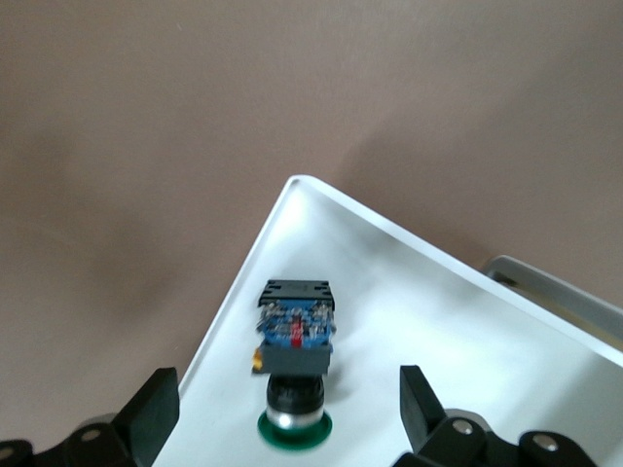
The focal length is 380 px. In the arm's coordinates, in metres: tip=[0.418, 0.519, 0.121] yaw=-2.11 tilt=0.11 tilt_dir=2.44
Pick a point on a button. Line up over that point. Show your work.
Button: pixel (294, 365)
Going straight down, the gripper lands at: (291, 347)
Offset right in the picture ≈ 0.001 m
Offset up in the picture ≈ -0.010 m
Picture right, in the arm's axes = (cos(yaw), sin(yaw)) = (cos(-2.11), sin(-2.11)) = (-0.513, -0.858)
Picture up, in the arm's axes = (-sin(yaw), cos(yaw)) = (0.858, -0.513)
Move = offset right × picture right + offset up × picture up = 0.001 × (-0.513, -0.858) + (-0.010) × (0.858, -0.513) = (-0.009, 0.004) m
New position = tip + move = (0.418, 0.519) + (-0.009, 0.004) = (0.409, 0.523) m
Distance to move = √((-0.009)² + 0.004²) = 0.010 m
Lined up already (within 0.02 m)? 0.010 < 0.02, so yes
